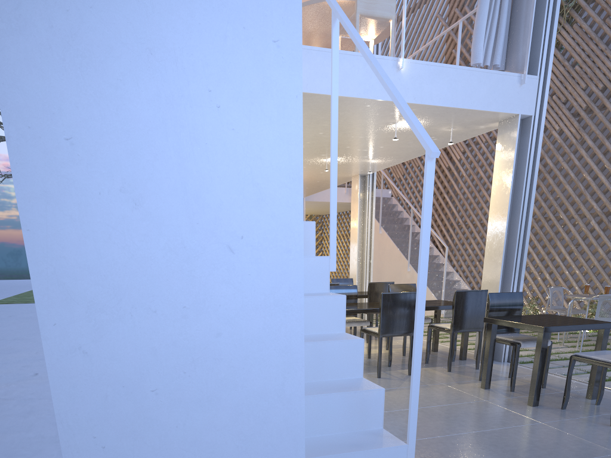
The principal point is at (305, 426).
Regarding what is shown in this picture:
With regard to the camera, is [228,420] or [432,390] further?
[432,390]

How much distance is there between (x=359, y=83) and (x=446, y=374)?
137 centimetres

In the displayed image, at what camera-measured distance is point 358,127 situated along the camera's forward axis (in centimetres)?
262

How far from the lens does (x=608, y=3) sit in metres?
3.61

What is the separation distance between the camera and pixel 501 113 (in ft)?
7.75

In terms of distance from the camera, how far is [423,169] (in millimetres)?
5644

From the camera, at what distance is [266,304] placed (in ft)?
1.25

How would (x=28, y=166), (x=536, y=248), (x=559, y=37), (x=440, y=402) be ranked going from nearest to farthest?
(x=28, y=166), (x=440, y=402), (x=559, y=37), (x=536, y=248)

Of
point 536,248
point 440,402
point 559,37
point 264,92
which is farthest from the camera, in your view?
point 536,248

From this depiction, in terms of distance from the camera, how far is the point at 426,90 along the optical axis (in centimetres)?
221

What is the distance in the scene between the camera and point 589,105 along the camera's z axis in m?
3.83

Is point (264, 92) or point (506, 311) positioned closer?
point (264, 92)

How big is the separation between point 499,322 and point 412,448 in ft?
4.29

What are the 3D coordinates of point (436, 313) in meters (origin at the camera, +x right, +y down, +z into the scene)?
(0.82, -0.70, 3.06)

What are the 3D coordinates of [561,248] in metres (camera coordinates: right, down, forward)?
(2.20, -1.53, 4.22)

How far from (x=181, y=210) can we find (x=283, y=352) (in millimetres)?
126

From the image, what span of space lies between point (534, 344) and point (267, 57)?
208cm

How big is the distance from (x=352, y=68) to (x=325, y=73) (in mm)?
128

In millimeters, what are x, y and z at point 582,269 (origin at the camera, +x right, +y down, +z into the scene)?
(3149, -1789, 5589)

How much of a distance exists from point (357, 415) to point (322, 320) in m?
0.29

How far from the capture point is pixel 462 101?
2273mm

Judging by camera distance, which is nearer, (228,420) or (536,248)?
(228,420)

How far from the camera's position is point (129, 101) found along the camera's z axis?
31 centimetres
